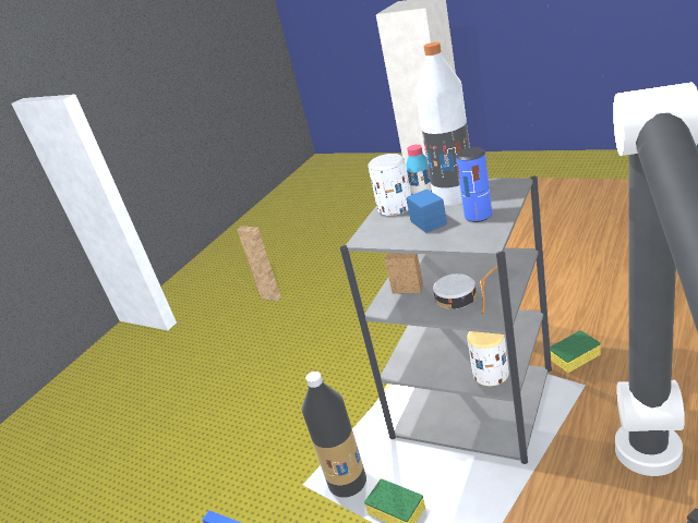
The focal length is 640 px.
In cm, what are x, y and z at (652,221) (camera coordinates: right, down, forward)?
(48.3, -6.3, 101.7)

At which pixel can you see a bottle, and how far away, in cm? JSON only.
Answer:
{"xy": [417, 170], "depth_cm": 130.5}

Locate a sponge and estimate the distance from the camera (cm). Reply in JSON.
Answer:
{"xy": [394, 503], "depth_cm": 129.8}

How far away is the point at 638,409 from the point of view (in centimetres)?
121.4

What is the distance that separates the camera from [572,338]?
160.3 cm

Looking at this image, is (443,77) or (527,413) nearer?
(443,77)

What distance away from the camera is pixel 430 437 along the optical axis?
1.469 meters

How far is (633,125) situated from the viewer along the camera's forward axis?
0.936 metres

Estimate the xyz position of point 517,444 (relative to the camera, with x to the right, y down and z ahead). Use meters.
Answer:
(0.368, 0.399, 1.399)

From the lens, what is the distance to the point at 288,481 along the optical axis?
259.5 centimetres

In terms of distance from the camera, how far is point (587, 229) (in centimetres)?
208.5

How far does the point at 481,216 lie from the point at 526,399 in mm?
536

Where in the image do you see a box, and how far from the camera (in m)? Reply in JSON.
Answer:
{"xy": [404, 272], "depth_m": 1.341}

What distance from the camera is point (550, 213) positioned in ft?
7.301

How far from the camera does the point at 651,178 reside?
2.901 feet

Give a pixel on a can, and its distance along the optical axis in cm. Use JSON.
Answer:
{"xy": [473, 184], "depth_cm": 116.8}

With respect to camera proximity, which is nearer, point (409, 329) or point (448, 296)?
point (448, 296)

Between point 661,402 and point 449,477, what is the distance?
454 mm

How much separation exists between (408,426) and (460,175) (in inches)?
25.45

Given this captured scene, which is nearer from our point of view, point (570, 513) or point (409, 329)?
point (570, 513)

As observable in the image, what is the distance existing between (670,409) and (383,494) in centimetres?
58.3
